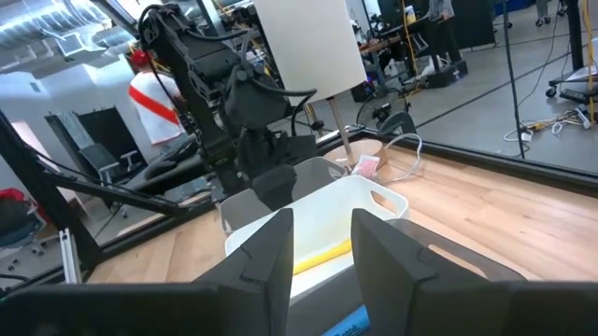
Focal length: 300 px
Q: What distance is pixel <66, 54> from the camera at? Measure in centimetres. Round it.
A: 463 cm
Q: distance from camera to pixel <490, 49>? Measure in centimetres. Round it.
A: 504 cm
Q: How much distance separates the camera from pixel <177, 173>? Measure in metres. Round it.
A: 1.06 m
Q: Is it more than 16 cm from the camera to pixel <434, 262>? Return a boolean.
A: false
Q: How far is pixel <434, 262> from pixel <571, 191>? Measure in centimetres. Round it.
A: 40 cm
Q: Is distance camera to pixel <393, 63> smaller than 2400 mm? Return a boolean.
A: false
